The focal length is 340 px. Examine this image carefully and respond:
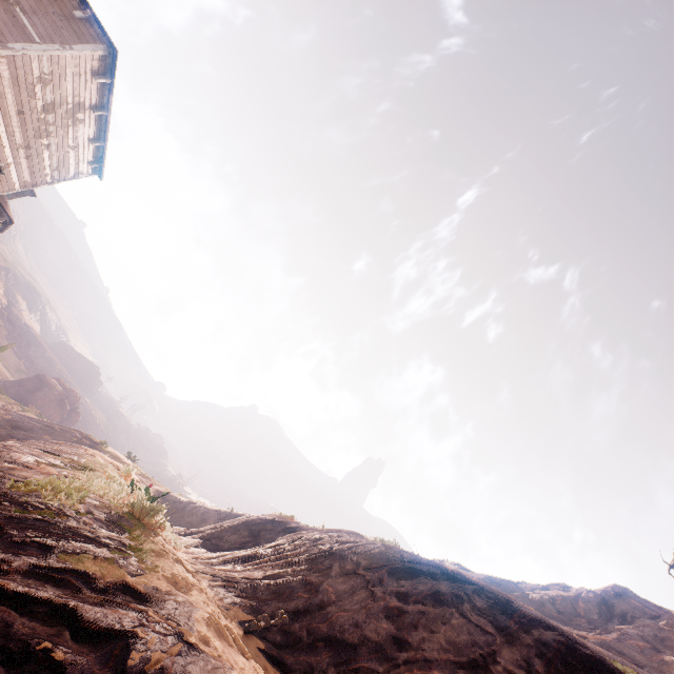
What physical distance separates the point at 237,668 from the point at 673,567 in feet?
112

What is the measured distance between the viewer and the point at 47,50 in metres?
10.6

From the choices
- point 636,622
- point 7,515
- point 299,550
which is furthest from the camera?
point 636,622

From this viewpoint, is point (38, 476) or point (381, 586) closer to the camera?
point (38, 476)

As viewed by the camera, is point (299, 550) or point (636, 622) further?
point (636, 622)

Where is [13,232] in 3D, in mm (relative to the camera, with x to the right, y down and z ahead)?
(-72731, -23534, 75688)

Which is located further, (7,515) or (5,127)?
(5,127)

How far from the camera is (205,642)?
2.49 metres

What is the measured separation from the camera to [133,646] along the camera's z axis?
2.15 meters

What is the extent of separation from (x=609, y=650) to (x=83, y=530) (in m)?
24.0

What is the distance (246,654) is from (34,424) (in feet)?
78.7

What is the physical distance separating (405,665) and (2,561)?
4.16m

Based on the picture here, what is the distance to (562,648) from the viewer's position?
177 inches

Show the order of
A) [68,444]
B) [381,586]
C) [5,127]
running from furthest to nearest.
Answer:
[5,127] → [68,444] → [381,586]

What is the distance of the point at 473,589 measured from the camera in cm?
544

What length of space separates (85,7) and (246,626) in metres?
18.0

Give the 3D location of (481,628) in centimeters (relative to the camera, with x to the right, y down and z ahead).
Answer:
(197, 395, 457)

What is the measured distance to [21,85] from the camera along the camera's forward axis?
1127 cm

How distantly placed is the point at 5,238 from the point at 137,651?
101 m

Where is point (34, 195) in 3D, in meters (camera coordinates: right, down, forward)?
(-26.12, -12.22, 29.08)

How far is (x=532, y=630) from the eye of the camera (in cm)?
471

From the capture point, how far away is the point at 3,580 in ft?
7.30

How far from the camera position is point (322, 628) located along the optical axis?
4238 mm
